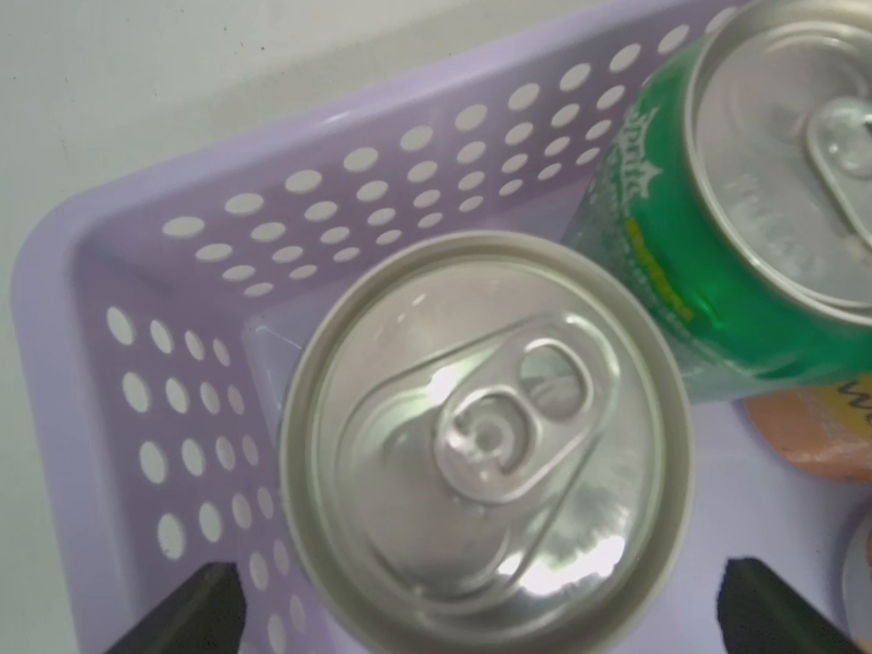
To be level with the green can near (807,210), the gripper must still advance 1.5 cm.
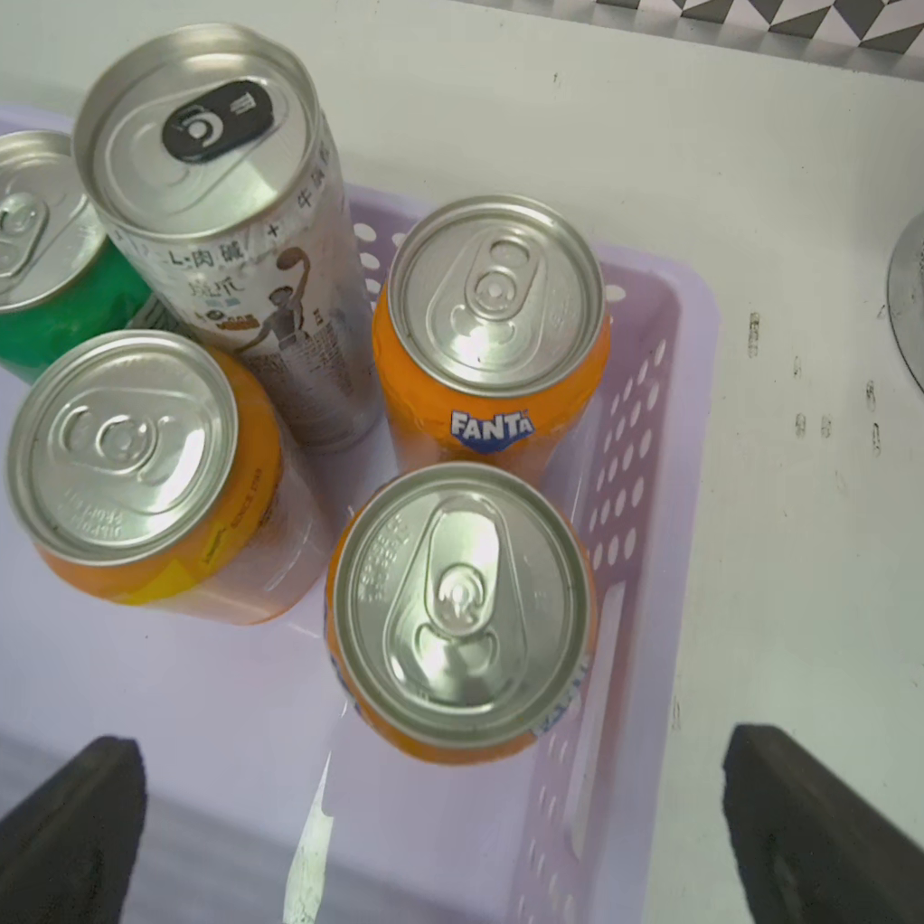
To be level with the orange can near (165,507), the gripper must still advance 5.2 cm.
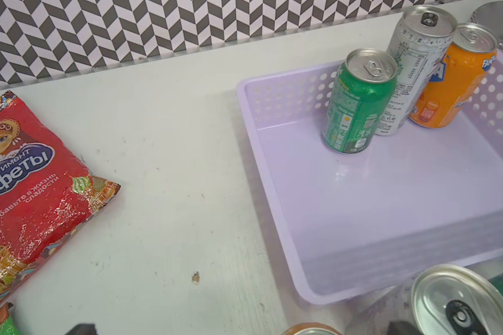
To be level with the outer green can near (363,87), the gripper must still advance 25.9 cm.
